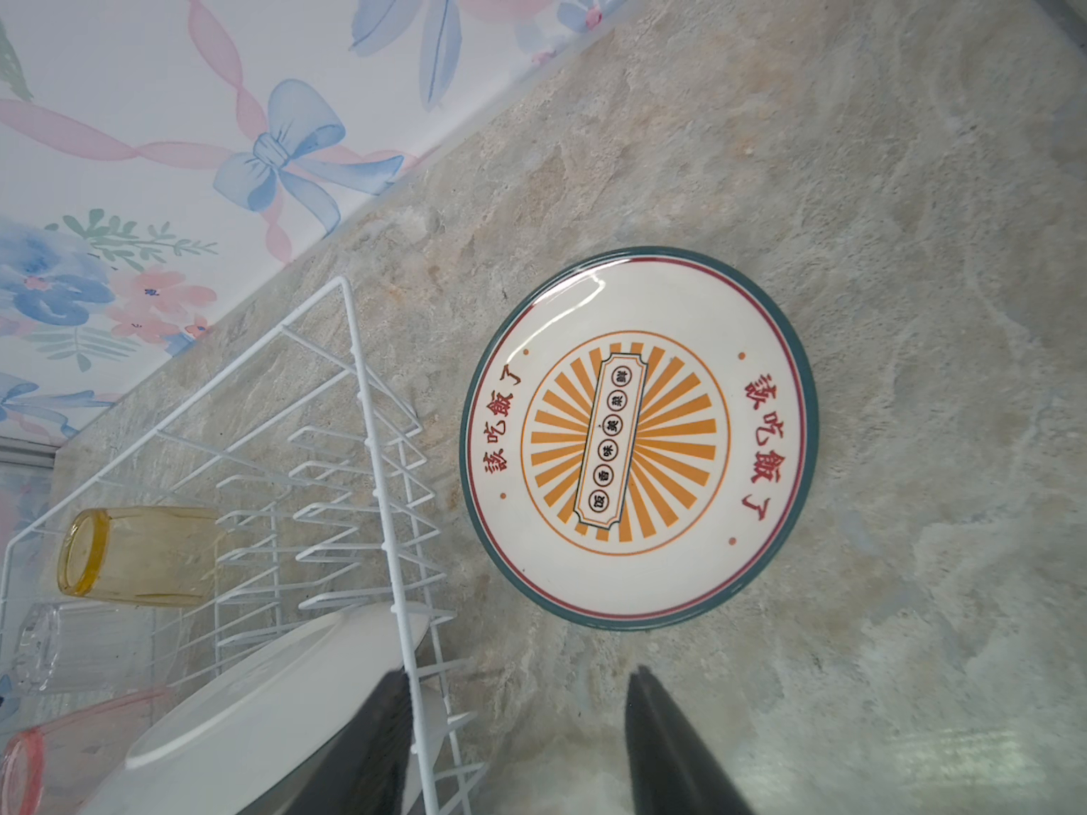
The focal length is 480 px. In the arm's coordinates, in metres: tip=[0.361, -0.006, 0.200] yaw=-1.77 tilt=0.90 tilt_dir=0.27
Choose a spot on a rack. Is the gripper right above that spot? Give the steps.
Rack: pixel (314, 486)
Going straight down, the gripper lands at: (687, 626)
Gap right in the picture ≈ -0.307 m
Gap up in the picture ≈ 0.099 m
Picture right, in the arm's axes = (cos(yaw), sin(yaw)) = (cos(-1.77), sin(-1.77)) = (-0.198, -0.980)
Picture up, in the arm's axes = (-sin(yaw), cos(yaw)) = (0.980, -0.198)
Move = gap right * picture right + gap up * picture up = -0.307 * (-0.198, -0.980) + 0.099 * (0.980, -0.198) = (0.158, 0.281) m
Target = tip + move = (0.361, -0.006) + (0.158, 0.281) = (0.519, 0.275) m
Length of the move = sqrt(0.158^2 + 0.281^2) = 0.322 m
Lined up (within 0.02 m)? 0.322 >= 0.02, so no
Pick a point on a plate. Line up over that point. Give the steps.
Plate: pixel (641, 445)
Going straight down, the gripper lands at: (687, 626)
Gap right in the picture ≈ -0.012 m
Gap up in the picture ≈ 0.090 m
Picture right, in the arm's axes = (cos(yaw), sin(yaw)) = (cos(-1.77), sin(-1.77)) = (-0.198, -0.980)
Picture up, in the arm's axes = (-sin(yaw), cos(yaw)) = (0.980, -0.198)
Move = gap right * picture right + gap up * picture up = -0.012 * (-0.198, -0.980) + 0.090 * (0.980, -0.198) = (0.091, -0.006) m
Target = tip + move = (0.361, -0.006) + (0.091, -0.006) = (0.452, -0.012) m
Length of the move = sqrt(0.091^2 + (-0.006)^2) = 0.091 m
Lined up before the move (within 0.02 m)? 0.091 >= 0.02, so no
